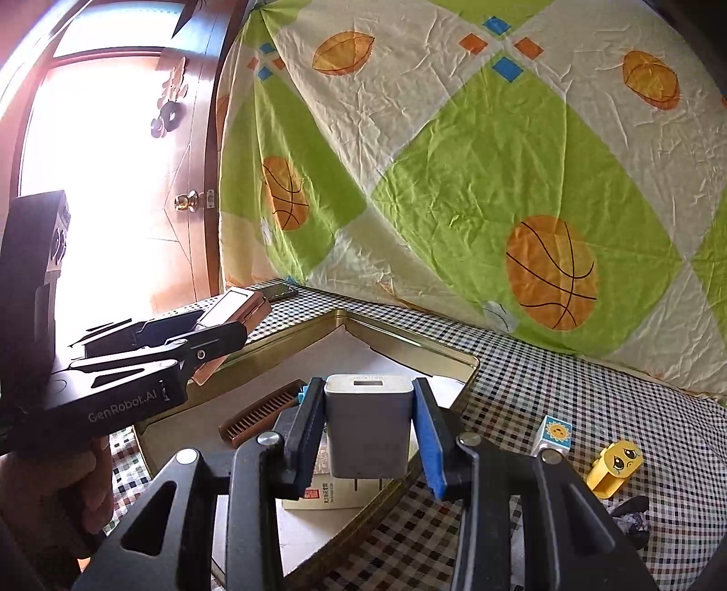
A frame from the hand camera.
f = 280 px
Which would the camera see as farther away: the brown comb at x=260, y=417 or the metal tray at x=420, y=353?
the metal tray

